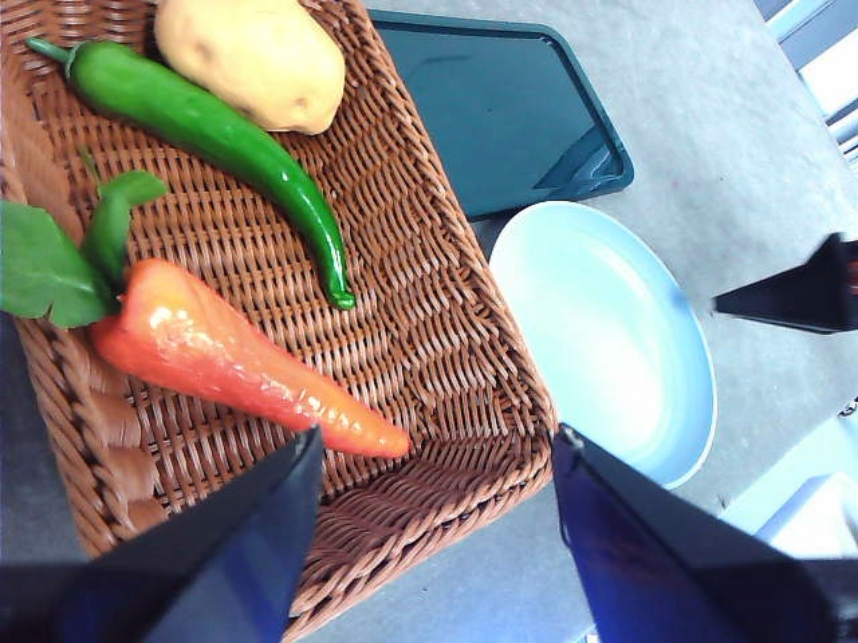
Q1. How far to the side of the end effector does the carrot at (236, 355) lie?
A1. Left 7.5 centimetres

Q2. Still short of the carrot at (236, 355) after the jaws advance 3.8 centimetres straight ahead? True or false?
A2. True

Q3. left/right distance from the fingertips to the rough woven wicker basket at (443, 322)
A3. Right 0.2 centimetres

Q4. What is the remaining forward travel for the fingers to reach the rough woven wicker basket at (443, 322)?
A4. 17.3 centimetres

